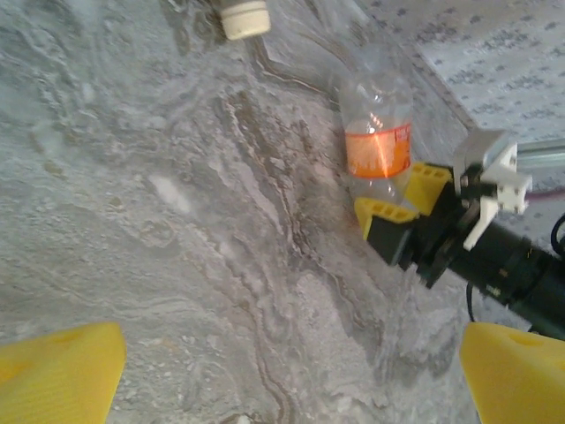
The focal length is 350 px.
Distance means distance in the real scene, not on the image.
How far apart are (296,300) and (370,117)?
0.170 metres

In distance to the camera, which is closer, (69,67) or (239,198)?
(69,67)

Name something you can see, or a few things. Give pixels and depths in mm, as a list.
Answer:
- white cap (244, 18): 225 mm

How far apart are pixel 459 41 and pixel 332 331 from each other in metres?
0.399

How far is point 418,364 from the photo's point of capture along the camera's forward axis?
1.529 ft

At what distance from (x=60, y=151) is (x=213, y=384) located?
6.84 inches

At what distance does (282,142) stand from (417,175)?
0.440 ft

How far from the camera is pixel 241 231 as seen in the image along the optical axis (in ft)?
0.837

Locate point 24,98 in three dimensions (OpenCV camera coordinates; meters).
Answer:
(-0.125, -0.054, 0.163)

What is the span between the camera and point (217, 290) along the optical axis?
0.240m

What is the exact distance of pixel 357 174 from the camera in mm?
323

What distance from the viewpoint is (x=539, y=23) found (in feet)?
1.316

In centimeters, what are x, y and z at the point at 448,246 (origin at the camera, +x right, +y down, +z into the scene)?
(12.6, 2.7, 26.9)

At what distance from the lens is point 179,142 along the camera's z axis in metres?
0.220

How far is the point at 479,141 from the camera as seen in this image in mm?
248

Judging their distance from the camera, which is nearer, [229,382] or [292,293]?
[229,382]

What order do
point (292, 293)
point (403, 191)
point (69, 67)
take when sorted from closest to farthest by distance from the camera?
1. point (69, 67)
2. point (292, 293)
3. point (403, 191)

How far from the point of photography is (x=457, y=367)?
0.570 meters
